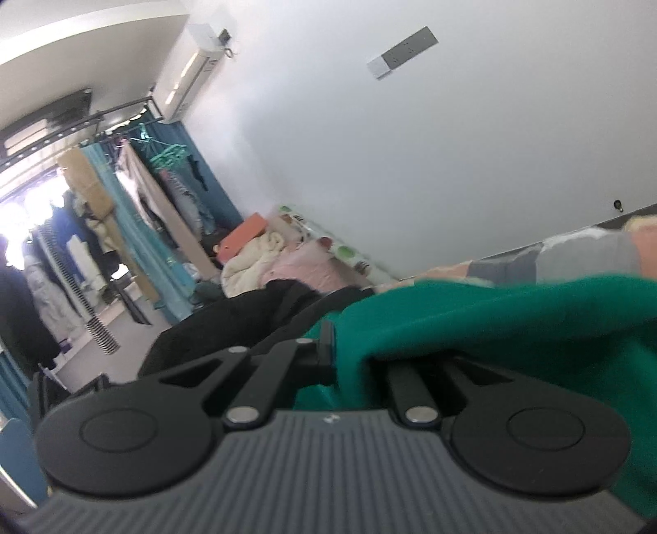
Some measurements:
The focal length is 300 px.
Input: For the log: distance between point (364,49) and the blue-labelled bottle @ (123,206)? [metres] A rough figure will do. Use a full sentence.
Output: I don't see any blue-labelled bottle in this image.
Input: Which is at less depth: point (179,447) or point (226,159)? Use a full sentence.
Output: The nearer to the camera, of point (179,447) and point (226,159), is point (179,447).
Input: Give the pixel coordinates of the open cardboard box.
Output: The camera can't see the open cardboard box from here.
